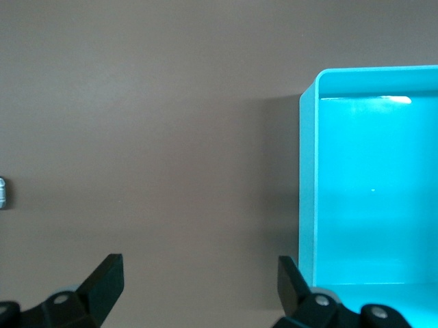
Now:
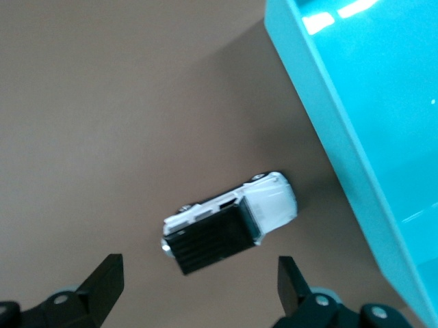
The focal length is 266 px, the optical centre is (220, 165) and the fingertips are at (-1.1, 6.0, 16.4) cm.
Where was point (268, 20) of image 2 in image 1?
[302, 99]
